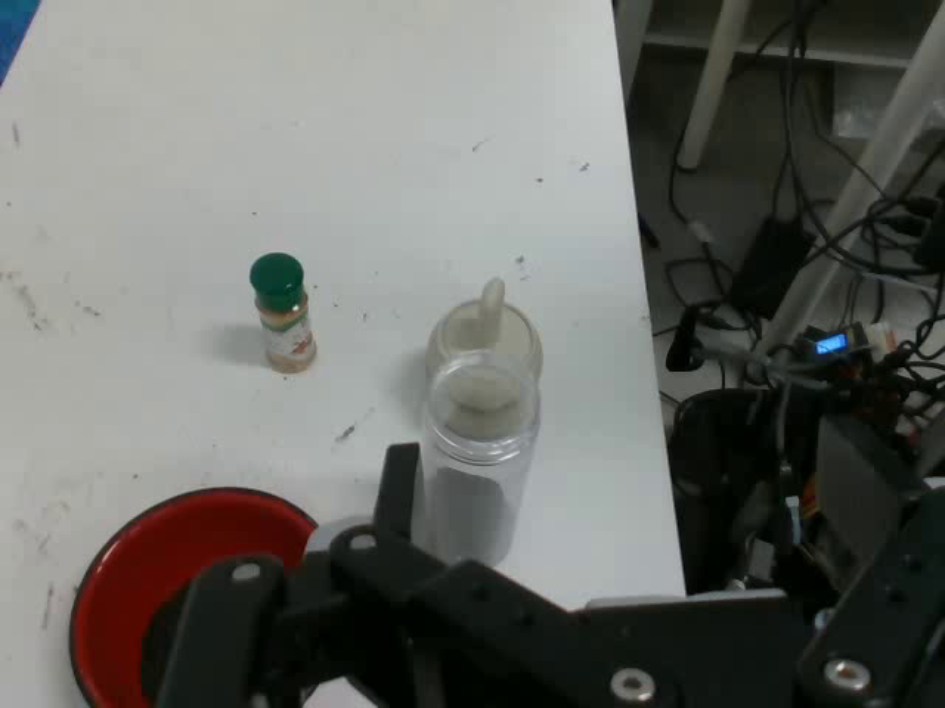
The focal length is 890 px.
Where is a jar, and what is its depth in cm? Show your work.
Pixel: (276, 276)
Edge pixels: (260, 316), (307, 309)
Apparent size = sqrt((307 - 260)^2 + (316 - 309)^2) = 48 px
True size ≈ 3.2 cm
Depth = focal length * true size / apparent size = 890 * 3.2 / 48 = 59.3 cm
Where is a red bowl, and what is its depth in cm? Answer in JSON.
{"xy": [201, 527], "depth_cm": 56.7}
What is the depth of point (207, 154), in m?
0.810
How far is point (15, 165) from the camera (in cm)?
78.5
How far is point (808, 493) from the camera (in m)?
0.918
